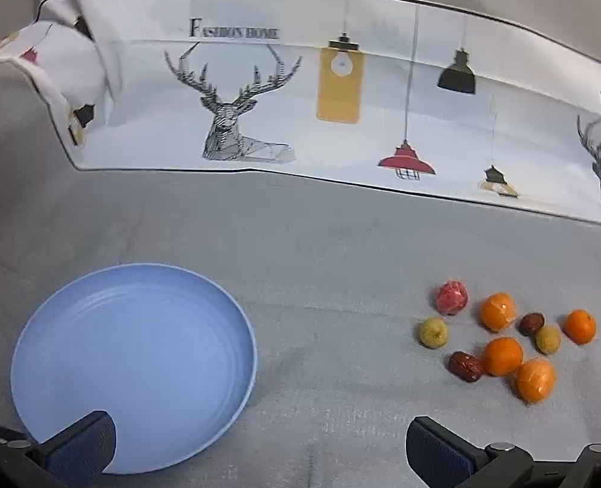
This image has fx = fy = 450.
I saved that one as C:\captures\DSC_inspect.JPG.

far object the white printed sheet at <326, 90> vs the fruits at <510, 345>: the white printed sheet
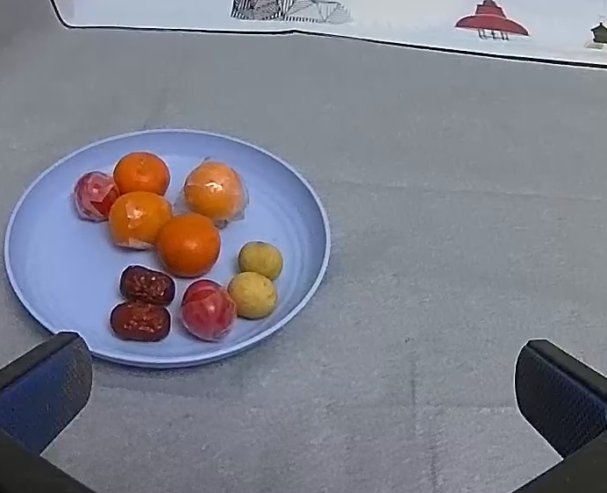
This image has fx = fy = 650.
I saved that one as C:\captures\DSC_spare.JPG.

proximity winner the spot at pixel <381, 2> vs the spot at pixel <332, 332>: the spot at pixel <332, 332>
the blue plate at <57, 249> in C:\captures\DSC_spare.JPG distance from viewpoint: 0.40 meters
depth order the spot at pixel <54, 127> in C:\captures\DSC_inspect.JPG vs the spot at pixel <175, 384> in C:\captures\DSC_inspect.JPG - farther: the spot at pixel <54, 127> in C:\captures\DSC_inspect.JPG
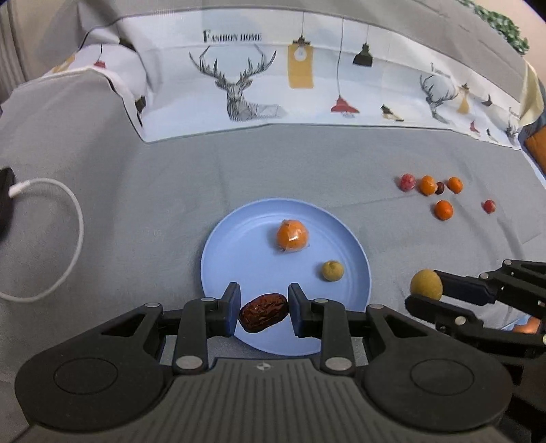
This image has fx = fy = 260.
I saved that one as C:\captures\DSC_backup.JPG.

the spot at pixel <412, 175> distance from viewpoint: 0.41 meters
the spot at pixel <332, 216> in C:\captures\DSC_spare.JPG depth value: 0.45 meters
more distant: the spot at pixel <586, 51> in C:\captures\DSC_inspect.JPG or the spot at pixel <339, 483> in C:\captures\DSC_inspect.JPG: the spot at pixel <586, 51> in C:\captures\DSC_inspect.JPG
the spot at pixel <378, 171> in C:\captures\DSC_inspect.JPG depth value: 0.59 meters
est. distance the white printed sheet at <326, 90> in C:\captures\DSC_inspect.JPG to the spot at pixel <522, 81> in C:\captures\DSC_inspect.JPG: 0.29 meters
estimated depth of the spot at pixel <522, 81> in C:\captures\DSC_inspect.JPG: 0.57 meters
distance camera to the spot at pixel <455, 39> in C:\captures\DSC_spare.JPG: 0.64 meters
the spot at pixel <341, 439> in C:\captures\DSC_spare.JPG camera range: 0.33 meters
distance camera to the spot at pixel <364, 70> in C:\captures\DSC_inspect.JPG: 0.60 meters
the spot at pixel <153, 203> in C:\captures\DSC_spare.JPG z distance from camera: 0.40 meters
